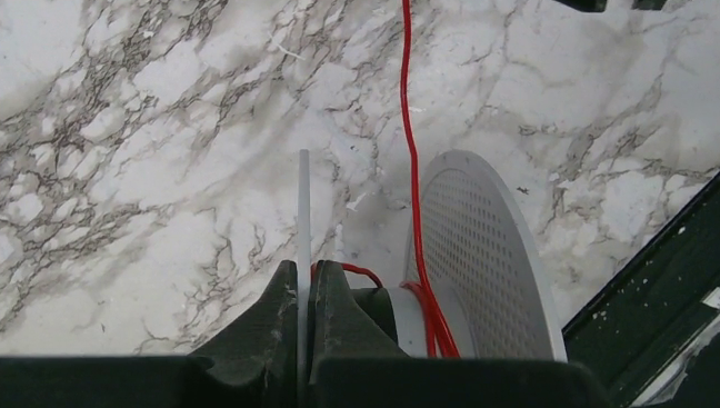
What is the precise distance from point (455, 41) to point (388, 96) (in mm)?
70

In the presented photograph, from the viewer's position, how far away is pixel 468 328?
0.176m

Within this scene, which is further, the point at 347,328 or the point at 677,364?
the point at 677,364

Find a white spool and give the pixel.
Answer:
(489,261)

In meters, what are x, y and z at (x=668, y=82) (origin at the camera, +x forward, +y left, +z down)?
(0.386, -0.241, -0.095)

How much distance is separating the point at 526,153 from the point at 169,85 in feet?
0.954

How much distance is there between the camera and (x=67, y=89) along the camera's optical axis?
0.388 m

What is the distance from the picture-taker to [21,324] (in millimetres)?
365

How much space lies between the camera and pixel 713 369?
0.357 meters

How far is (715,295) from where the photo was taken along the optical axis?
0.366 metres

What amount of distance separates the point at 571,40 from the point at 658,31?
0.068m

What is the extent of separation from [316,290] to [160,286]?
296mm

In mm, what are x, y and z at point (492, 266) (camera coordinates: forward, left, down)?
(162, -44, 21)

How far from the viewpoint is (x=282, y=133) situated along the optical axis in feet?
1.254

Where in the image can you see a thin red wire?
(405, 102)

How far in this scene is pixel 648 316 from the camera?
365 millimetres

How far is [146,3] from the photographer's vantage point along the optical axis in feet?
1.301

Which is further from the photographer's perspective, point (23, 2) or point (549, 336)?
point (23, 2)

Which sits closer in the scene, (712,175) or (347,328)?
(347,328)
